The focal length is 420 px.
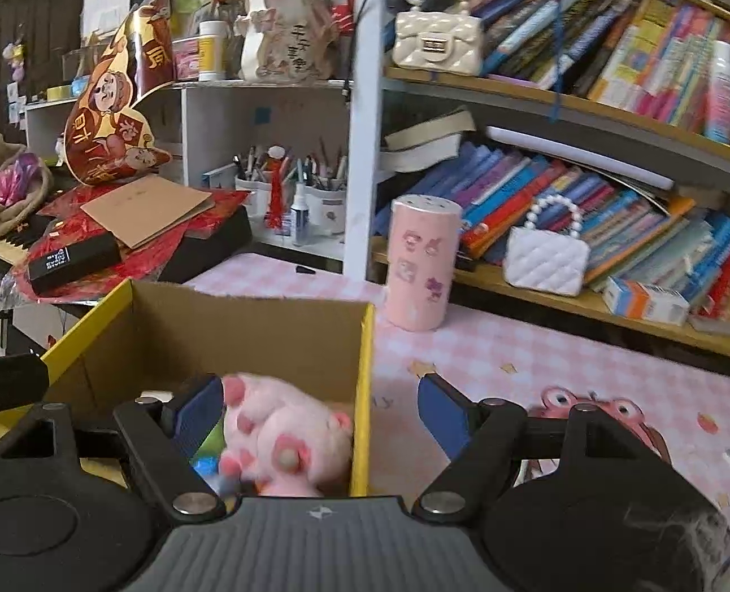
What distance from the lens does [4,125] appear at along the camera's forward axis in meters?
1.449

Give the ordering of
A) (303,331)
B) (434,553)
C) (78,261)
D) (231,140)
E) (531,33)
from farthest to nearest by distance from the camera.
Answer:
(231,140) > (78,261) > (531,33) > (303,331) > (434,553)

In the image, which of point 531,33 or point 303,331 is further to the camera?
point 531,33

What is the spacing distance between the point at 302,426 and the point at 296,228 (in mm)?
568

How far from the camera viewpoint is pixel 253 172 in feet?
2.805

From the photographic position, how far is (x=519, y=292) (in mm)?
619

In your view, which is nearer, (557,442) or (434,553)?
(434,553)

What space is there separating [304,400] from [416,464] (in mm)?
140

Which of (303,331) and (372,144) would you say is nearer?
(303,331)

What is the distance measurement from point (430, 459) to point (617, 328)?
423mm

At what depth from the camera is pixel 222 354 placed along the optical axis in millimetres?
401

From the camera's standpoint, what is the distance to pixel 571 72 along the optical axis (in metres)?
0.524

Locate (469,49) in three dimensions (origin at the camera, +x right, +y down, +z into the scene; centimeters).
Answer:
(15.2, -33.4, 49.6)

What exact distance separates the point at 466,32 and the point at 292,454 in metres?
0.548

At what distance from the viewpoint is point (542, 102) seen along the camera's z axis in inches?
20.41

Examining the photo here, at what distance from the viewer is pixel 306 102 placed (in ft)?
3.015

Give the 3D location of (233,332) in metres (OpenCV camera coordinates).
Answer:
(-0.125, 0.035, 0.388)

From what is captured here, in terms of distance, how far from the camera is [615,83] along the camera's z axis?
1.637 feet

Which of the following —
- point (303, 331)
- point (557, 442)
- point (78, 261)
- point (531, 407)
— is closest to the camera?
point (557, 442)

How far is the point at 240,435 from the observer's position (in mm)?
280

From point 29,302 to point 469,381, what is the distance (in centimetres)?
65.3

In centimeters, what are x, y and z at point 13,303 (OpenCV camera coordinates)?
(-57.6, 1.8, 51.8)

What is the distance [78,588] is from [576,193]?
27.65 inches
